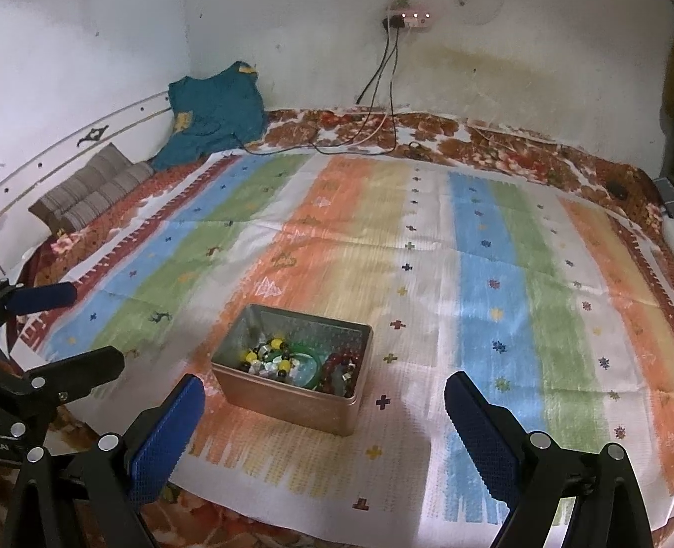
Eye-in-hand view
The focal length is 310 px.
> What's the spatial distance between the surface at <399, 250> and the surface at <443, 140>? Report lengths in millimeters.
~616 millimeters
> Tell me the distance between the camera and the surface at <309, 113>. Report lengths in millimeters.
~1081 millimeters
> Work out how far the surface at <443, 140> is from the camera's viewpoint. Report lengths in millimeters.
~894 millimeters
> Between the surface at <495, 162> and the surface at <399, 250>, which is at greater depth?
the surface at <495, 162>
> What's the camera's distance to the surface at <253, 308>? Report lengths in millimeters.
~328 millimeters
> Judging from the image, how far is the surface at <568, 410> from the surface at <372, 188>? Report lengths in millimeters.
~568 millimeters
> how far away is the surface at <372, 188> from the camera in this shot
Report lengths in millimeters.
~666 millimeters
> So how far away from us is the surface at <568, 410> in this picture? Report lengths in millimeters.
~262 millimeters
